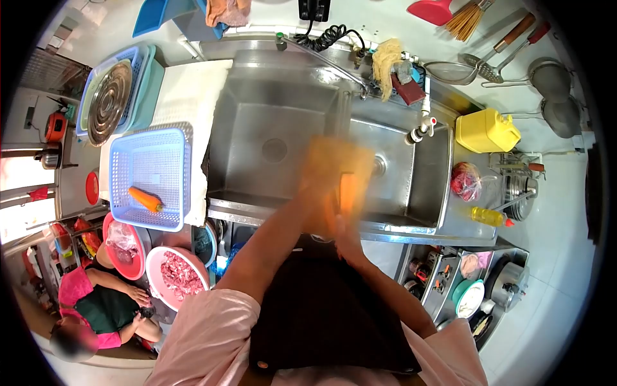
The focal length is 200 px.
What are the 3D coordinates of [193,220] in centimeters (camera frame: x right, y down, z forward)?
(-38.5, 9.1, 63.5)

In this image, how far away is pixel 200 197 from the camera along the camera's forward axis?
0.63 meters

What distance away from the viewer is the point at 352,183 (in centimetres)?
62.0

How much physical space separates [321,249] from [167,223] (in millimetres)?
520

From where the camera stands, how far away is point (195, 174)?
2.038 feet

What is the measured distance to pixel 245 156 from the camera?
0.90 metres

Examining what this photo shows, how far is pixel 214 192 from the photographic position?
0.87 metres

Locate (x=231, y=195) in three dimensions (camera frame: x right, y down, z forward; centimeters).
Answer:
(-32.3, 0.3, 89.3)

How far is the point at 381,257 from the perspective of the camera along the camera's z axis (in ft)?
4.73

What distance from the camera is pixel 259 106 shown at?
0.87m

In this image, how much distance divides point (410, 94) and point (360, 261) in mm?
469

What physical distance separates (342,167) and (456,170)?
50.4cm

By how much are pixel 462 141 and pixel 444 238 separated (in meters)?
0.42

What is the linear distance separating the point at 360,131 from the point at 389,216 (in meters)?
0.46

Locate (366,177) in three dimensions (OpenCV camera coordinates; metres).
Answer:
(0.219, -0.059, 0.632)

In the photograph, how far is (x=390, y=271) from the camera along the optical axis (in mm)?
1525

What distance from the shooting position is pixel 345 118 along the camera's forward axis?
639 millimetres
